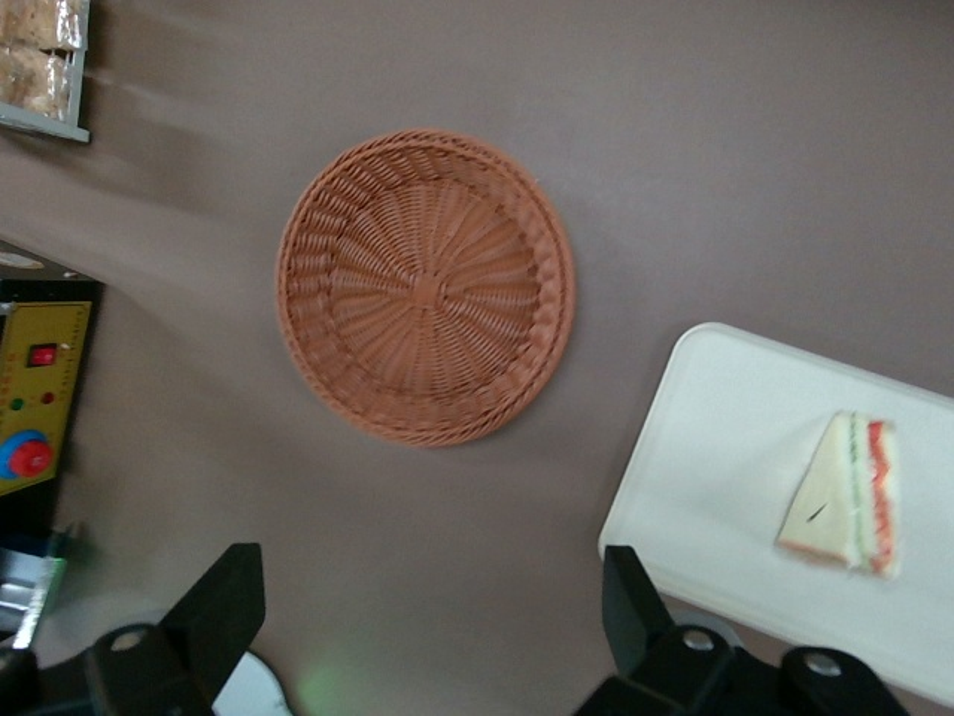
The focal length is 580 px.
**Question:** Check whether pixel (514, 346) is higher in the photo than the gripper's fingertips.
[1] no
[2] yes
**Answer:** 2

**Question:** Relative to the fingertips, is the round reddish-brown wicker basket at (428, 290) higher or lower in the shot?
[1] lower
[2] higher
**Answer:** 2

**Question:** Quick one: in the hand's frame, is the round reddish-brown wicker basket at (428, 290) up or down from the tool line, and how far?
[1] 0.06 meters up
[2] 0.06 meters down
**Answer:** 1

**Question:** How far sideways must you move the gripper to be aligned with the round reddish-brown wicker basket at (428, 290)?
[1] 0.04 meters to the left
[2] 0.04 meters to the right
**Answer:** 1

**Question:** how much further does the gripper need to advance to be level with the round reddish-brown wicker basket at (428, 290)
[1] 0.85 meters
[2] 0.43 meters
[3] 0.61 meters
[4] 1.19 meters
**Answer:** 2

